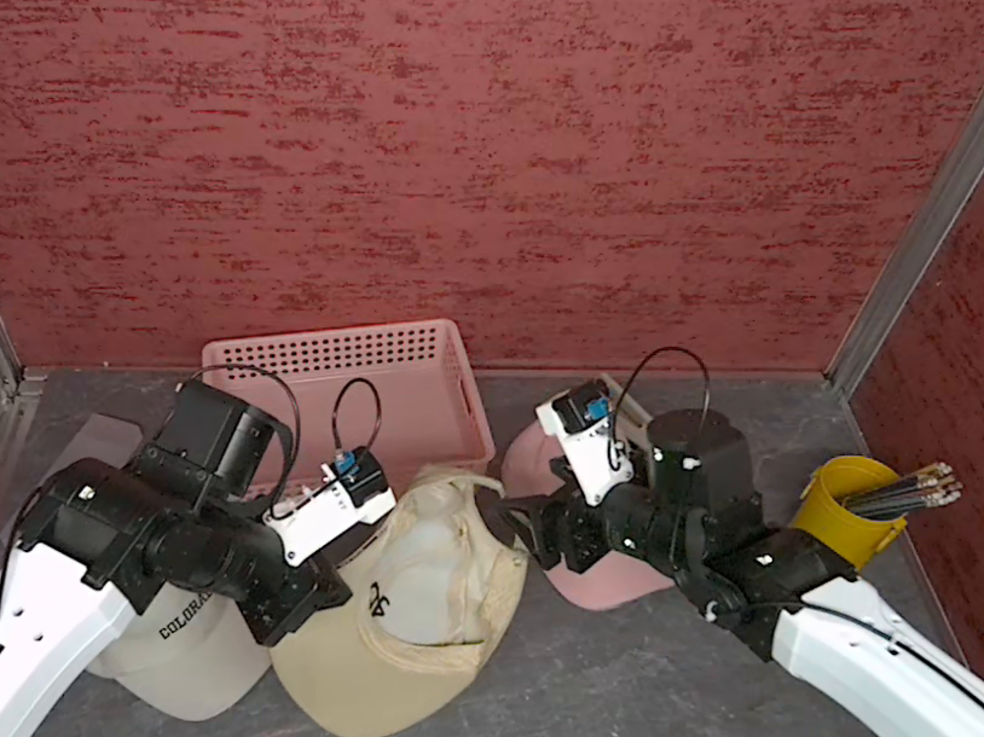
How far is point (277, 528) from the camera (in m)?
0.64
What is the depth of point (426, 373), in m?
1.23
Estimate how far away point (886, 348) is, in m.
1.18
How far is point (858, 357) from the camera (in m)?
1.22
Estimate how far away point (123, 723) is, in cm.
91.6
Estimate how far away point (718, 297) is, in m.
1.18
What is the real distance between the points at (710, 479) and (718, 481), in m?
0.009
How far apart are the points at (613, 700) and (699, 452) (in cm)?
43.2
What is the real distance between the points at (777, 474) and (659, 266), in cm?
31.2
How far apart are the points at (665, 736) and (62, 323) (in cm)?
93.1
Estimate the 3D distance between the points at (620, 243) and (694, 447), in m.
0.58
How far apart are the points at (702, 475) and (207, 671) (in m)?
0.57
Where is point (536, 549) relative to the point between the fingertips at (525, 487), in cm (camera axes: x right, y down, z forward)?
-0.2, 4.9, -7.3
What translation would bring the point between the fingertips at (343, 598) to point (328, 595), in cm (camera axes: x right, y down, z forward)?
-0.6, -1.8, -9.5
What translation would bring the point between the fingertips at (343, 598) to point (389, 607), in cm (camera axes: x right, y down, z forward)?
3.8, 2.2, 8.9
